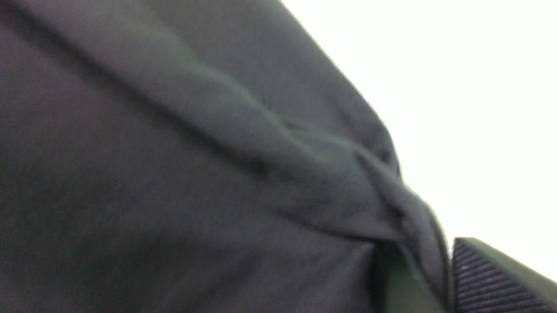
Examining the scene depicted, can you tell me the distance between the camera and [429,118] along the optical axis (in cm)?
18.3

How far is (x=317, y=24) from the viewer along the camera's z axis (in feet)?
0.543

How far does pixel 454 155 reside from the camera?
0.615 feet

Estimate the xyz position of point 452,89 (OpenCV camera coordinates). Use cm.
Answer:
(7.8, -3.5, 18.8)

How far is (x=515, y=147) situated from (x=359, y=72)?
0.311 feet

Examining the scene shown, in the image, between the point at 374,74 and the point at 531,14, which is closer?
the point at 374,74

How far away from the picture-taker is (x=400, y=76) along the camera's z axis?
0.178 meters

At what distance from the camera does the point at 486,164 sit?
0.194 m

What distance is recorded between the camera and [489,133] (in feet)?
0.641

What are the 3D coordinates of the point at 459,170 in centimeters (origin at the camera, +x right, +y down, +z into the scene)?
(8.2, 0.3, 18.8)

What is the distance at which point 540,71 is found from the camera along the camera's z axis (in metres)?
0.208

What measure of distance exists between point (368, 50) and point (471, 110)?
62 millimetres

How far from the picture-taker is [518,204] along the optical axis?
0.660ft

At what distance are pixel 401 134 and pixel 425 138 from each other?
13mm

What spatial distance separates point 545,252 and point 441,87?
106mm

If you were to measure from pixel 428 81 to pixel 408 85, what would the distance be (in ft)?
0.038

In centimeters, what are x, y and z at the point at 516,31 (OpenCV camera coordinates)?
(11.8, -6.8, 20.3)

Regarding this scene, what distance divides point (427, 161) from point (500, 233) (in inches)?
2.20

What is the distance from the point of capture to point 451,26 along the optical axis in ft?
0.617
